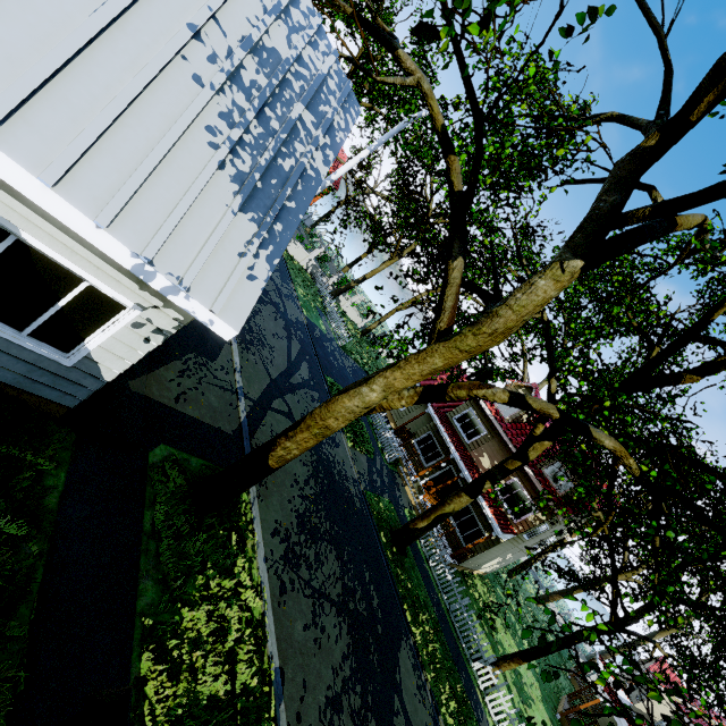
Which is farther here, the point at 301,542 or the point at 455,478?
the point at 455,478

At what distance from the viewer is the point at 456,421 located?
76.9 feet

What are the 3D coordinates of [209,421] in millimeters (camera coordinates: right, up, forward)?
(-3735, -1420, 8820)

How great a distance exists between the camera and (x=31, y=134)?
3.04 meters

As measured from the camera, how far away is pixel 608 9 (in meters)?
3.76

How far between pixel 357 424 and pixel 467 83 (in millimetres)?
16293

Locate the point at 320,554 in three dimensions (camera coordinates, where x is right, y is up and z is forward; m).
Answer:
(-1.16, -5.21, 9.90)

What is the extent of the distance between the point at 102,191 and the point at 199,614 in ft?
19.4

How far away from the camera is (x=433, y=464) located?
22.7 metres

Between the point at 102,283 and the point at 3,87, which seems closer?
the point at 3,87

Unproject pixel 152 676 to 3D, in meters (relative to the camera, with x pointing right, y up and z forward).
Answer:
(-2.73, -4.07, 4.71)

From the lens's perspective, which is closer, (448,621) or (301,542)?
(301,542)

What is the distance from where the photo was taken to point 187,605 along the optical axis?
5.76 meters

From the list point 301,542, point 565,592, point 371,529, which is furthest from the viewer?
point 565,592

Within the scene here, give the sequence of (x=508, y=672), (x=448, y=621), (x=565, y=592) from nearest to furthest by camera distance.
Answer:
1. (x=448, y=621)
2. (x=508, y=672)
3. (x=565, y=592)

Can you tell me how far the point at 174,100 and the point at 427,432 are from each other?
22.3m

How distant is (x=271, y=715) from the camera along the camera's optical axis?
6055 millimetres

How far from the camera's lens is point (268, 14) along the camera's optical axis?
475 cm

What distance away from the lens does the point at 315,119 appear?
224 inches

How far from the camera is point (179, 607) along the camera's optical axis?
18.5 feet

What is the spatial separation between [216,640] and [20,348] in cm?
521

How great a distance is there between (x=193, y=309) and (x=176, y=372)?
500 cm

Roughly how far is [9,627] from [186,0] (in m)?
7.03
